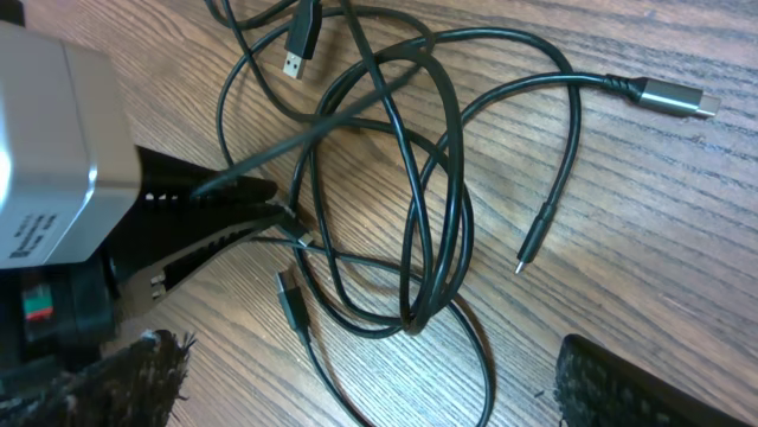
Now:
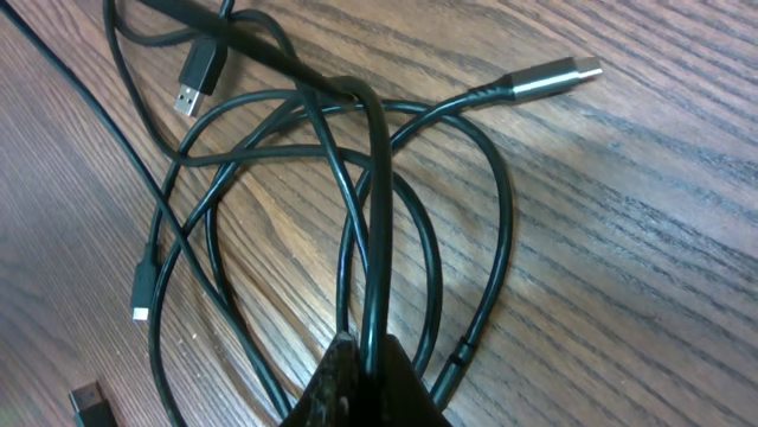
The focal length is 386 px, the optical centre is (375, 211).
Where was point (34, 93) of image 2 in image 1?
[151, 91]
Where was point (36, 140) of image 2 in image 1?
[158, 129]
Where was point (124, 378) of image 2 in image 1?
[265, 298]
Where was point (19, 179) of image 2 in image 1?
hidden
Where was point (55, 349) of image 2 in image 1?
[201, 290]
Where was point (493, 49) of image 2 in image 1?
out of view
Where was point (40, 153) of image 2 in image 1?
[163, 138]
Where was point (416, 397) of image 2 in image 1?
on the gripper
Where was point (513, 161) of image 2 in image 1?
[567, 48]
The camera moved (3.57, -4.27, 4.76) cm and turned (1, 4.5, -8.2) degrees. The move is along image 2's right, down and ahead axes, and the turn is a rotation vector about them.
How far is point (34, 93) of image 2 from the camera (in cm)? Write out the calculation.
Same point in image 1: (151, 91)
Lens distortion: small
Corrected for the turn = (151, 91) rotated by (-1, -4.5, 8.2) degrees = (130, 59)
Disparity in x = 130 - 34 = 96 px
Pixels from centre = 130 - 375 = -245 px
Depth = (focal length * move right - pixels from centre * move ahead) / disparity = (386 * 3.57 - (-245) * 4.76) / 96 = (1378.02 - (-1166.2)) / 96 = 2544.22 / 96 = 26.5 cm
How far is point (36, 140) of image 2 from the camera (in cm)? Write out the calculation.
Same point in image 1: (158, 129)
Lens distortion: small
Corrected for the turn = (158, 129) rotated by (-1, -4.5, 8.2) degrees = (132, 99)
Disparity in x = 132 - 36 = 96 px
Pixels from centre = 132 - 375 = -243 px
Depth = (focal length * move right - pixels from centre * move ahead) / disparity = (386 * 3.57 - (-243) * 4.76) / 96 = (1378.02 - (-1156.68)) / 96 = 2534.7 / 96 = 26.4 cm
